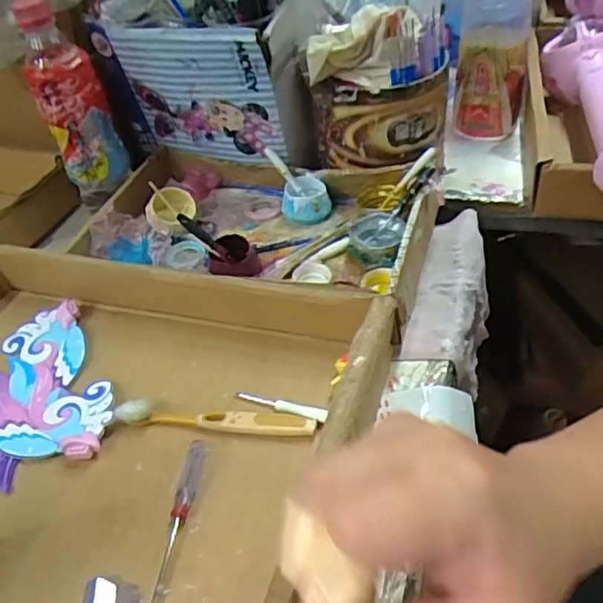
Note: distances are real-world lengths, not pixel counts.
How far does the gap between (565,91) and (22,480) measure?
0.643 metres

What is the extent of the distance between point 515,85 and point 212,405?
460 millimetres

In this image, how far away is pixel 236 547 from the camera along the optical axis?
0.339m

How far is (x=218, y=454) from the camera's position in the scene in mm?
385

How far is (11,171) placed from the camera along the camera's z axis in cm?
65.5

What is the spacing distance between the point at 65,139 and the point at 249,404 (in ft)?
1.024

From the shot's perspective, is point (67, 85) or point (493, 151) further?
point (493, 151)

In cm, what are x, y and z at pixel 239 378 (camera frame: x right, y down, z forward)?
(-4.5, 5.6, 42.8)

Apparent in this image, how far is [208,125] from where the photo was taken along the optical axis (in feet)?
1.851

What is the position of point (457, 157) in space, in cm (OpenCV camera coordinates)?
(16.5, -15.2, 62.4)

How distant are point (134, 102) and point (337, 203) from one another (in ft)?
0.737

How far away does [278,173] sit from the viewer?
0.577 m

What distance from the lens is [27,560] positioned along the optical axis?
1.137 ft

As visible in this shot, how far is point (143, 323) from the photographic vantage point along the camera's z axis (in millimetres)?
493

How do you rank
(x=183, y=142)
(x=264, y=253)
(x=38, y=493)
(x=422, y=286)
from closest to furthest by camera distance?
(x=38, y=493)
(x=422, y=286)
(x=264, y=253)
(x=183, y=142)

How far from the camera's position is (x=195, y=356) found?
451 millimetres

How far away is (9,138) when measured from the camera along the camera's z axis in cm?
62.7

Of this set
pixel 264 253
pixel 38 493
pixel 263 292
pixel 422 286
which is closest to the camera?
pixel 38 493

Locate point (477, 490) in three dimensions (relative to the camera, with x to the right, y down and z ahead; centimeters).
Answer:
(5.1, 5.4, 17.0)

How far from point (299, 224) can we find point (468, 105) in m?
0.240

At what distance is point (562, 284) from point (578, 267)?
0.031m

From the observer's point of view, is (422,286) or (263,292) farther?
(422,286)

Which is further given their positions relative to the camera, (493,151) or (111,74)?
(493,151)
